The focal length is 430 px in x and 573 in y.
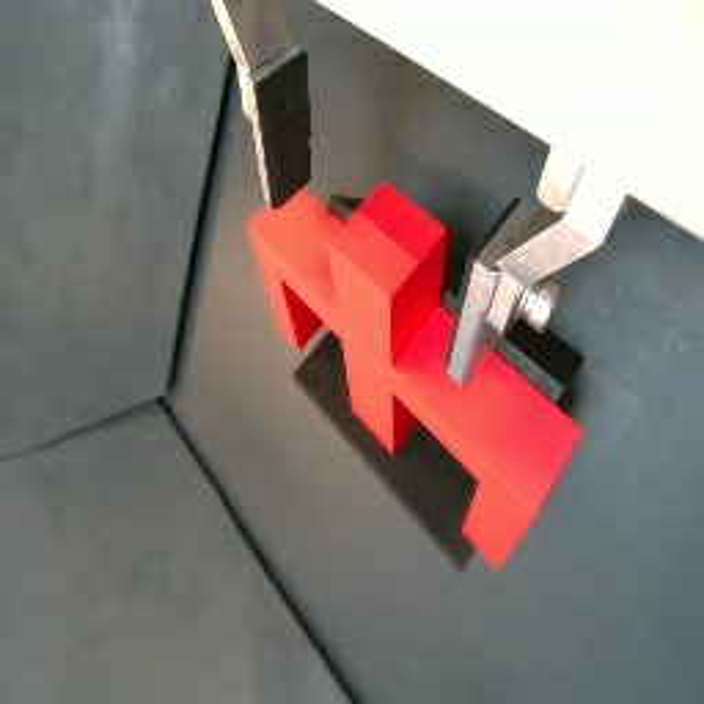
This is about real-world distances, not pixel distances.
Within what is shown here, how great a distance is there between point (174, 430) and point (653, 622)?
0.363 metres

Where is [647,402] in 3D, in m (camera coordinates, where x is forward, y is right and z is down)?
(0.178, 0.127, 0.016)

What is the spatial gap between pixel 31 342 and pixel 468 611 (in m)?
0.384

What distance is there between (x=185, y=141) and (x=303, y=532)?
232mm

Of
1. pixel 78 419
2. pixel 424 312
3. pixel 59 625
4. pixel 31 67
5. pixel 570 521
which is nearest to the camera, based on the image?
pixel 424 312

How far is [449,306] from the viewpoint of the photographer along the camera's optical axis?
0.177 meters

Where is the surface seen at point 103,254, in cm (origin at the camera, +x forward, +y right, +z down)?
(34.3, -19.4, -5.9)

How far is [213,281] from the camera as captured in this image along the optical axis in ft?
1.135

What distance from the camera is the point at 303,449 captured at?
306mm

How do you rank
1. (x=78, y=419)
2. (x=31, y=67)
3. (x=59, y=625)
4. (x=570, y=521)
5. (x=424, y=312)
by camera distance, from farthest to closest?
(x=78, y=419)
(x=59, y=625)
(x=31, y=67)
(x=570, y=521)
(x=424, y=312)

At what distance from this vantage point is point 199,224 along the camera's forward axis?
34.8cm

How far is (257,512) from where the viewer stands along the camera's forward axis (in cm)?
34.7

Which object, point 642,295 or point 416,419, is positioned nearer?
point 642,295

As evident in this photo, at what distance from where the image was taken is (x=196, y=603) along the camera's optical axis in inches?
13.25

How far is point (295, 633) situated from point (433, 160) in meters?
0.264

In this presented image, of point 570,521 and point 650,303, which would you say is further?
point 570,521

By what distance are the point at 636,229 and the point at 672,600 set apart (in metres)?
0.119

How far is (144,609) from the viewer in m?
0.341

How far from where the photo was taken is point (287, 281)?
205 millimetres

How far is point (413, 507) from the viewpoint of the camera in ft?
0.693

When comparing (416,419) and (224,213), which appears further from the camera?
(224,213)

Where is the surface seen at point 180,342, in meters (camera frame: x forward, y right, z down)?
(0.386, -0.148, -0.006)

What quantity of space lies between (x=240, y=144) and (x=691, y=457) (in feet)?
0.960
